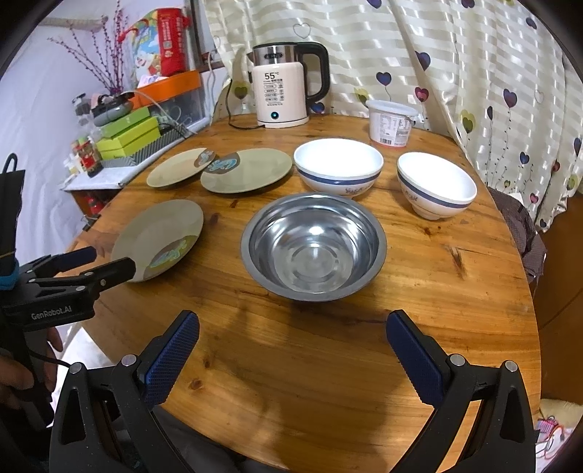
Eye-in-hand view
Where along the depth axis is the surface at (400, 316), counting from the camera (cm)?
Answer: 9.2 cm.
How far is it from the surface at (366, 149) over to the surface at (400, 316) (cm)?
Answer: 25.2 cm.
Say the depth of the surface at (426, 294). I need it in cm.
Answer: 18.6 cm.
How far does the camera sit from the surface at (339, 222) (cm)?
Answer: 22.7 cm.
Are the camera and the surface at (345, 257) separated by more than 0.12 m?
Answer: Yes.
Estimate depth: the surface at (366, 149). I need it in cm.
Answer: 27.4 cm.
